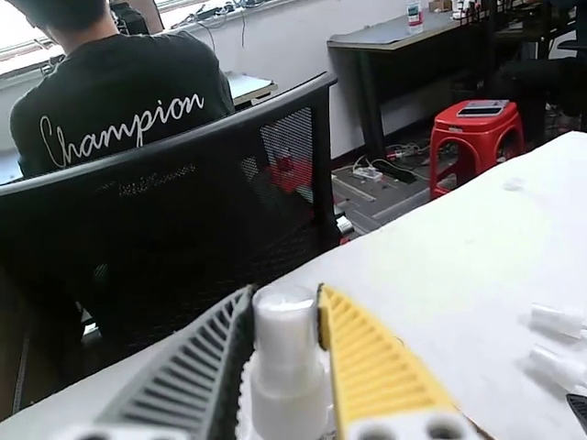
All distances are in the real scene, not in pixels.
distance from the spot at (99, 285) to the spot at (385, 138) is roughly 205.2 cm
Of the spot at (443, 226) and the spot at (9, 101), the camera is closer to the spot at (443, 226).
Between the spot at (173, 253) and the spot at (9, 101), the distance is 153.5 cm.
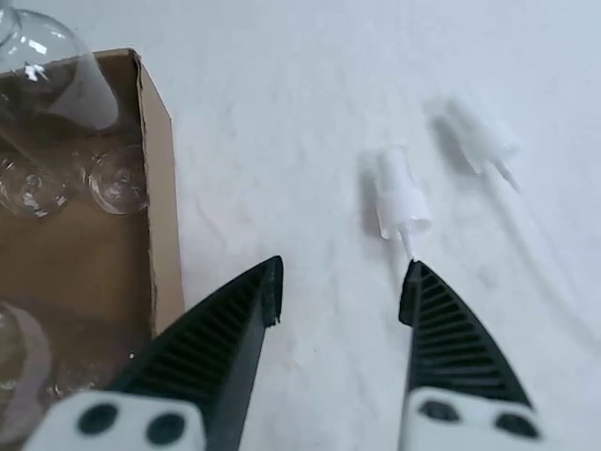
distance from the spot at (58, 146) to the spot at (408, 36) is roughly 20.7 cm
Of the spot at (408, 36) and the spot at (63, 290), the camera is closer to the spot at (63, 290).
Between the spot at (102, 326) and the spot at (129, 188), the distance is 7.2 cm.
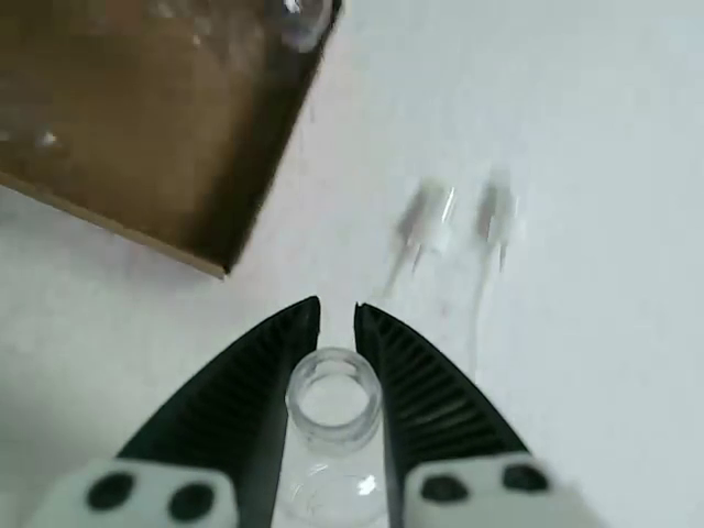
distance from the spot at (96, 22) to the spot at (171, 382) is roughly 19.0 cm
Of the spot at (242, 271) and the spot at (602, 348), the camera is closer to the spot at (242, 271).
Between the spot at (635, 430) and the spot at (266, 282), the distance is 28.3 cm.
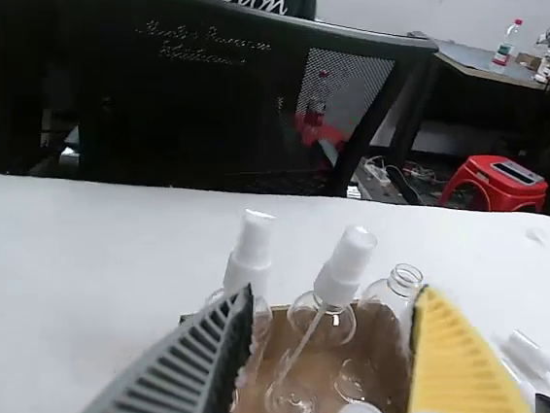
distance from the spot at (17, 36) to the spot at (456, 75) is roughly 186.5 cm
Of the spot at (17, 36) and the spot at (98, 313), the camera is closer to the spot at (98, 313).
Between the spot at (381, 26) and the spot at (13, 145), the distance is 171.2 cm.
